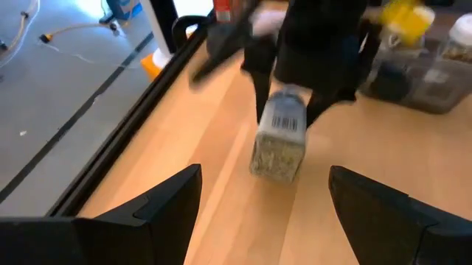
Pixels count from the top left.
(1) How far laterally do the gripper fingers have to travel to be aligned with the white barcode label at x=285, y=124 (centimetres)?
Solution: 3.2 centimetres right
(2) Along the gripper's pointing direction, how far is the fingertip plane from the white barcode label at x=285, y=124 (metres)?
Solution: 0.111 metres
